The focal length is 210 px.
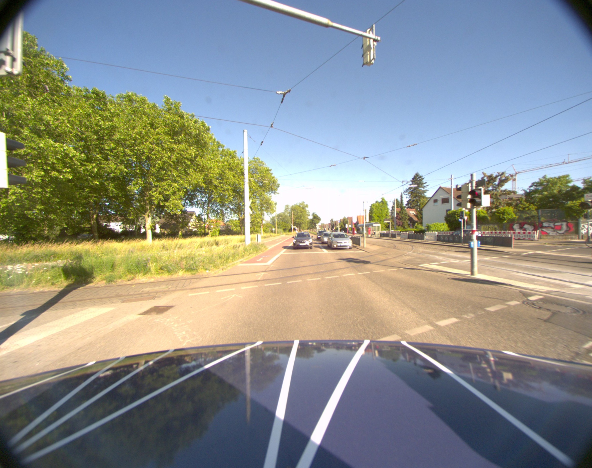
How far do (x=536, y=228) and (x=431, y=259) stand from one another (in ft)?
85.6

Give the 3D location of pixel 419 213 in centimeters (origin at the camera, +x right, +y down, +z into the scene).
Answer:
(4586, -870, 7800)

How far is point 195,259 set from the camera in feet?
31.0

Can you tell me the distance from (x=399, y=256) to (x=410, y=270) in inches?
176

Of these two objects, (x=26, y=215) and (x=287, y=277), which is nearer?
(x=287, y=277)

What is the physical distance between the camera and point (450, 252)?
1434 cm

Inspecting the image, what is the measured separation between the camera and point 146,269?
7.63 m

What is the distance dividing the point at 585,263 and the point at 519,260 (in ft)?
6.54

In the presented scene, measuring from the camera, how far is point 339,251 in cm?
1644

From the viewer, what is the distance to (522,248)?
628 inches

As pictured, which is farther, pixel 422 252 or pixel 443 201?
pixel 443 201

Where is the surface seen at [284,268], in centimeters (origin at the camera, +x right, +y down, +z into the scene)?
(-58, 152, 983)

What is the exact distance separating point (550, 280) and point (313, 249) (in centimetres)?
1487

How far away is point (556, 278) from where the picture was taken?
261 inches

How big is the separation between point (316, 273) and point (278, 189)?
126ft

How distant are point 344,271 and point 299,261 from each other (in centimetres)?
364

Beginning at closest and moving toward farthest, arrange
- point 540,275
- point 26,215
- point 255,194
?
point 540,275 < point 26,215 < point 255,194

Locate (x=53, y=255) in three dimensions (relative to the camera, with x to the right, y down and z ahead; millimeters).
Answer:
(-14895, 1145, 12685)

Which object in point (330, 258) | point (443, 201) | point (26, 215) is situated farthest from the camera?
point (443, 201)

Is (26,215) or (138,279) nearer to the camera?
(138,279)

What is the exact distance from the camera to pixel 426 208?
174 feet

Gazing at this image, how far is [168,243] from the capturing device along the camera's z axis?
66.9ft

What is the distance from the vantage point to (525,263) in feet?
31.4
